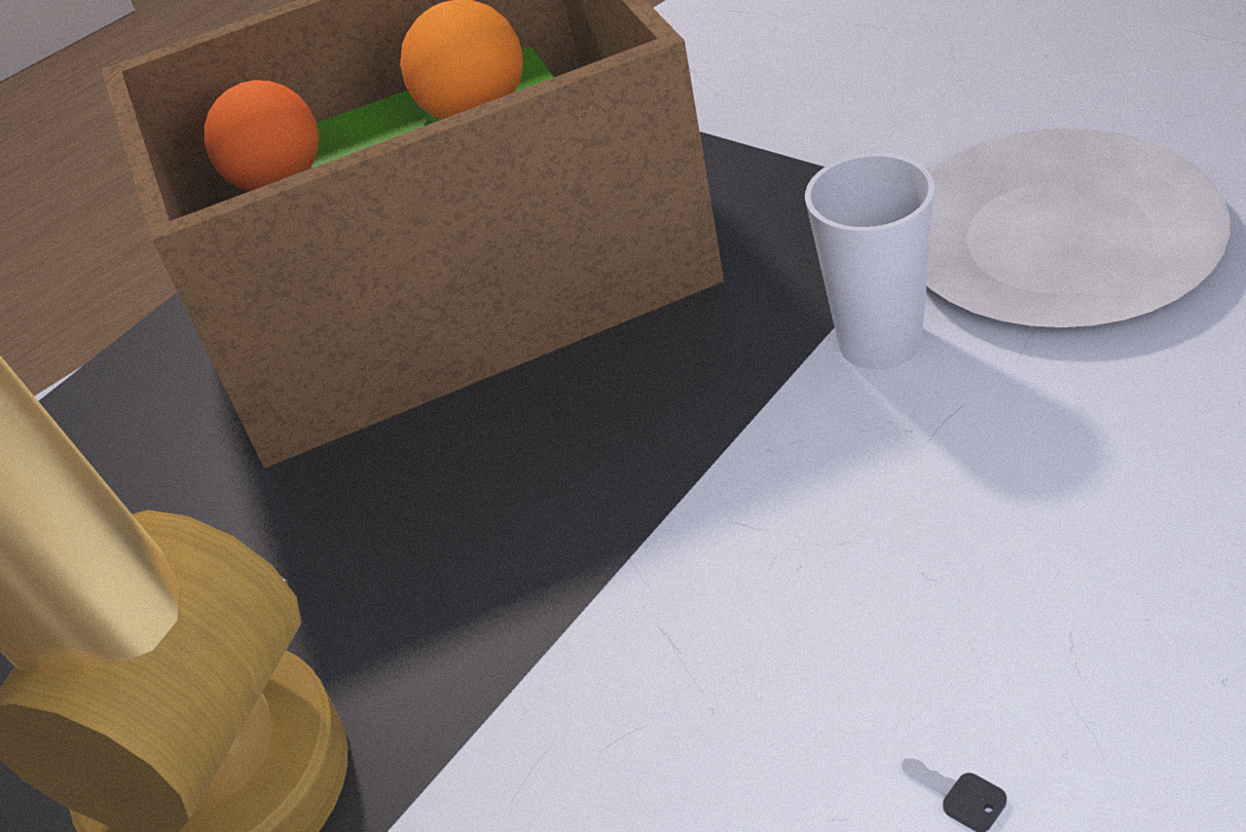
Input: please estimate depth for the key seen at (962, 795)
Answer in a sentence.
Output: The key seen at (962, 795) is at a depth of 64.9 centimeters.
Input: Please identify which of the cup seen at (874, 257) and the plate seen at (1072, 227) is nearest the camera. Answer in a sentence.
Output: From the camera's viewpoint, the closer of the cup seen at (874, 257) and the plate seen at (1072, 227) is the cup.
Input: Tell me which of the point at (445, 425) and the point at (29, 149) is more distant from the lens. Answer in a sentence.
Output: Checking the point at (445, 425) against the point at (29, 149), the farther from the camera turns out to be the point at (29, 149).
Input: Along the viewing direction, how far away is the point at (357, 285)? Answer in a sentence.
Output: In camera coordinates, the point at (357, 285) has a depth of 82.7 centimeters.
Input: What's the camera's distance to the point at (257, 688)? Answer in a sentence.
Output: Along the camera's viewing axis, the point at (257, 688) is 66.1 centimeters out.
Input: Let me check the distance from the key seen at (962, 795) to the plate seen at (1072, 227). Answer in a sentence.
Output: The straight-line distance between the key seen at (962, 795) and the plate seen at (1072, 227) is 39.5 centimeters.
